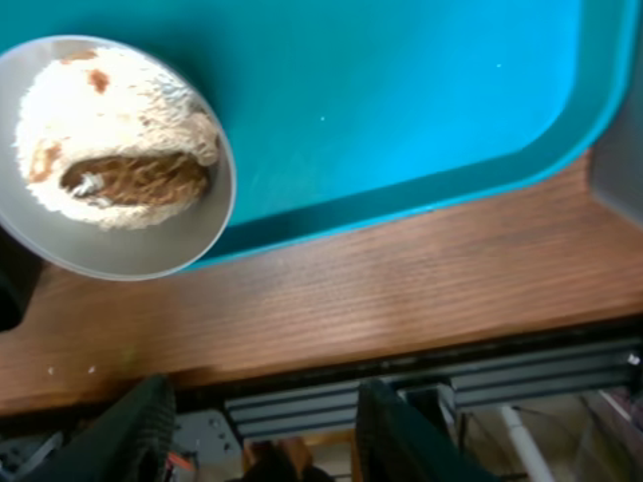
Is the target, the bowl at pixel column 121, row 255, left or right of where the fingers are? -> left
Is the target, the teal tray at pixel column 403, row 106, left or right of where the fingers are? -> right
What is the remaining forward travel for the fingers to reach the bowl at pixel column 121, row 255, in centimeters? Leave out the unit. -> 13.9
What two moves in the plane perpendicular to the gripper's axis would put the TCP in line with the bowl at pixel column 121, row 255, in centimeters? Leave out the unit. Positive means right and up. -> [-7.9, -3.9]
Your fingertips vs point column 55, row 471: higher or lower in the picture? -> higher
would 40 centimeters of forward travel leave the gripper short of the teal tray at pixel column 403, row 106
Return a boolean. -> false
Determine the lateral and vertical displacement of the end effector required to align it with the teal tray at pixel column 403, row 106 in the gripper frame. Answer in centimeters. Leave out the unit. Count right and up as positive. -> [7.1, 3.7]
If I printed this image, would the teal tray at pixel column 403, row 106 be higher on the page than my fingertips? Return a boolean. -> true
